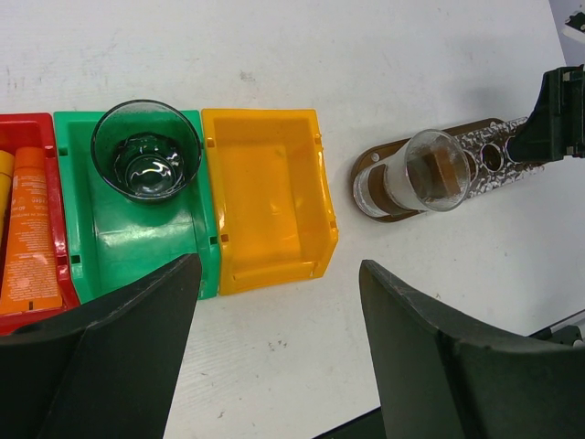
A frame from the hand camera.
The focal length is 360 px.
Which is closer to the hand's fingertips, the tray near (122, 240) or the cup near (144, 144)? the cup
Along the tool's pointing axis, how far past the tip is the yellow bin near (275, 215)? 19.6 centimetres
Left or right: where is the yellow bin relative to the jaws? left
